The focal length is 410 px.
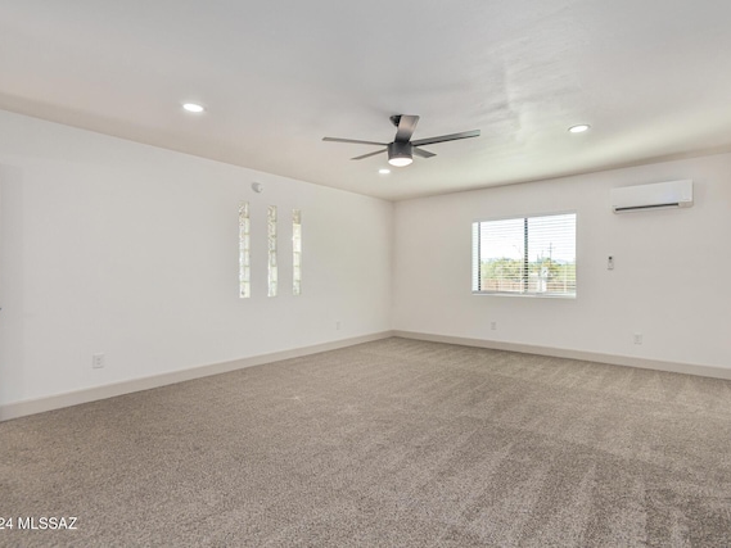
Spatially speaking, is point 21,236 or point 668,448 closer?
point 668,448

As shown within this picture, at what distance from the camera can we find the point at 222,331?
17.6 feet

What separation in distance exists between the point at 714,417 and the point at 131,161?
6171mm

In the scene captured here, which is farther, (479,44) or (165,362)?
(165,362)

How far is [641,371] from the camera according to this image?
5.10 m

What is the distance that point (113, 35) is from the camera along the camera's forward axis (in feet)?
8.07

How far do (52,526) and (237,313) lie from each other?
350 centimetres

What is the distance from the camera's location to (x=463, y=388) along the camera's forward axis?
4473 millimetres

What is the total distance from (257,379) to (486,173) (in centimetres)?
408

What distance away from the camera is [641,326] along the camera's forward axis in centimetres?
529

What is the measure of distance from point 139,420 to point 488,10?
3.97m

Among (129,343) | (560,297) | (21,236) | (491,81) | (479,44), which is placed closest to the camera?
(479,44)

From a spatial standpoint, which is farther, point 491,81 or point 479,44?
point 491,81

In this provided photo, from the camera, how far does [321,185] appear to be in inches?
260

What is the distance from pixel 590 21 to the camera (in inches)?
88.7

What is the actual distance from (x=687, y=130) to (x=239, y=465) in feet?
16.3

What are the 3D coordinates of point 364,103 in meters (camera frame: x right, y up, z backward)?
(-0.01, 1.39, -3.34)

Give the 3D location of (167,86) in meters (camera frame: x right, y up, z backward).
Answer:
(-1.48, 1.41, -3.14)

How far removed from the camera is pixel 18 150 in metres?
3.78

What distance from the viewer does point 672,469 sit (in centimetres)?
258

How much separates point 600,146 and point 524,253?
224 cm

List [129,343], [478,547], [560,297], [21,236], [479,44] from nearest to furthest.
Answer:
1. [478,547]
2. [479,44]
3. [21,236]
4. [129,343]
5. [560,297]

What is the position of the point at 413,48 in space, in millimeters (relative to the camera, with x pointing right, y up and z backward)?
(296, 1397, -2534)
